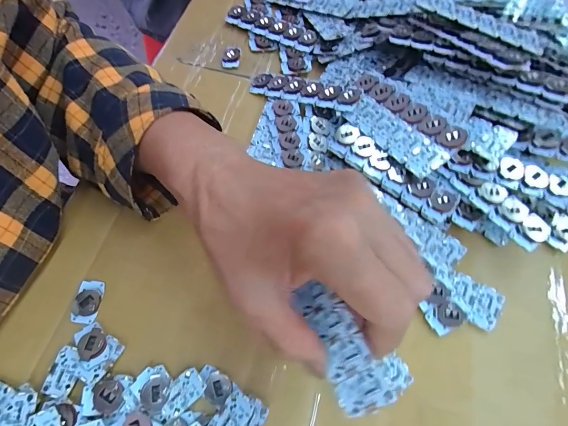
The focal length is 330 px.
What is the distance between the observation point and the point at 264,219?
0.495 ft

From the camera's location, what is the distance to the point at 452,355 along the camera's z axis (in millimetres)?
245

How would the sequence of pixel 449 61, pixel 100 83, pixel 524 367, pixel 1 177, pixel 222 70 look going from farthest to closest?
pixel 222 70 → pixel 449 61 → pixel 524 367 → pixel 100 83 → pixel 1 177

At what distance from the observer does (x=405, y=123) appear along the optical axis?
28.1 cm

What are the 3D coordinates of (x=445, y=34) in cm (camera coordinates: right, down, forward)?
(13.2, -14.8, 28.9)

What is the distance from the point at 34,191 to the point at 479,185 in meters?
0.32

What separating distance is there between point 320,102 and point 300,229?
196mm

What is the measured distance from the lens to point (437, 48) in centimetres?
28.8

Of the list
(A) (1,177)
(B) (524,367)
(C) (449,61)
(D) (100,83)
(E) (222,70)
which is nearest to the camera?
(A) (1,177)

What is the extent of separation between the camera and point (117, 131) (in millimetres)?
200

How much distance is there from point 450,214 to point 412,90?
111 mm

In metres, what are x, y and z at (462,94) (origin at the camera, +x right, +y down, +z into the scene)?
(0.139, -0.094, 0.277)

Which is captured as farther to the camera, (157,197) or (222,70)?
(222,70)

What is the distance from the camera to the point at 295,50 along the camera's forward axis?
0.35 meters

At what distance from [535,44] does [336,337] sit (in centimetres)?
29.1

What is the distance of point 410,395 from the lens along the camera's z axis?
0.765 ft

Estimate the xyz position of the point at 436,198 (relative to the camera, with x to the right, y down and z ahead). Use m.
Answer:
(0.115, -0.011, 0.265)

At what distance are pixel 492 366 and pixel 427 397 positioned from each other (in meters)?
0.05

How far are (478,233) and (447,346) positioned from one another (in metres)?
0.10

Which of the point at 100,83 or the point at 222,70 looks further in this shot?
the point at 222,70

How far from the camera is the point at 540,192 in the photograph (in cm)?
26.6

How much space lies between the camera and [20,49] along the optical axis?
0.21 meters

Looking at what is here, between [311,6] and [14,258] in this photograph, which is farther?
[311,6]
